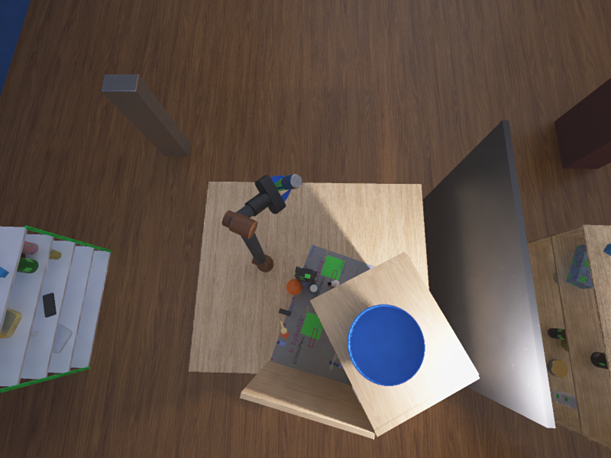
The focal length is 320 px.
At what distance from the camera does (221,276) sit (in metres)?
1.434

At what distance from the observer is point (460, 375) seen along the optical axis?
82.8cm

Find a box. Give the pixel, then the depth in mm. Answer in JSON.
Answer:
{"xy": [305, 274], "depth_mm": 1253}

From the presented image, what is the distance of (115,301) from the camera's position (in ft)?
7.709

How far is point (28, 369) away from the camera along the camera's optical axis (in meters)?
1.887

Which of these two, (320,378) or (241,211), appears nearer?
(241,211)

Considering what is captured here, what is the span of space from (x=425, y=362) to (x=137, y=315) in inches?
85.06

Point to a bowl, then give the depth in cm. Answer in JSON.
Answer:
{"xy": [386, 345], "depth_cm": 84.6}

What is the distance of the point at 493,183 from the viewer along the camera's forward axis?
1064mm

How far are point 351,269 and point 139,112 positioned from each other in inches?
66.95

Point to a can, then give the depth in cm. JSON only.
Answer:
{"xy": [289, 182], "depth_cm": 113.9}

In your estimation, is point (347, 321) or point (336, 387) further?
point (336, 387)

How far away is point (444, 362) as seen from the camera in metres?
0.836

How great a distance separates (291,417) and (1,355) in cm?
172.2

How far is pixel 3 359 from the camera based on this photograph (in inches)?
68.03

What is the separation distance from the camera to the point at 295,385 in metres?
1.048

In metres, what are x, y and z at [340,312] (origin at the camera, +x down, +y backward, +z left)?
(0.231, -0.874, -0.096)

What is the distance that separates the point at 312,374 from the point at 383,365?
1.851 feet

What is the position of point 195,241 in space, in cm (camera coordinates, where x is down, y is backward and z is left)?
(9.7, -244.7, 85.4)

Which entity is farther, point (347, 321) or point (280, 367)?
point (280, 367)
